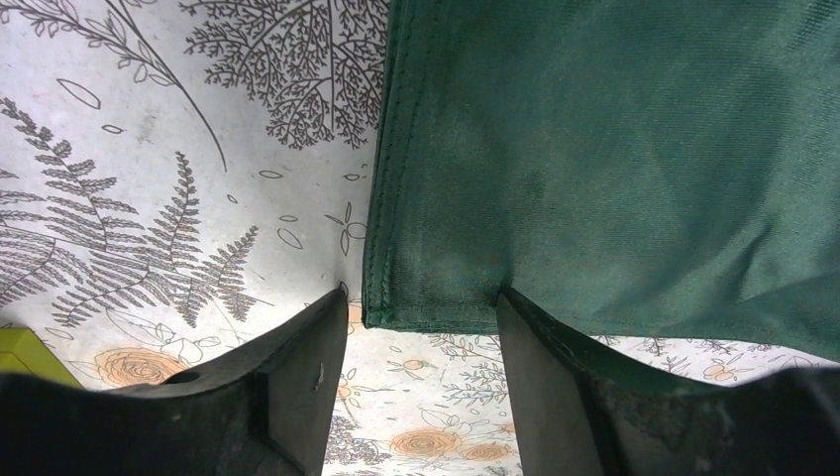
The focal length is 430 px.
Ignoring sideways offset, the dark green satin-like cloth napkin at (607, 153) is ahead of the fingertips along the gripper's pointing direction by 0.7 centimeters.
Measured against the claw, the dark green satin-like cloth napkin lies right.
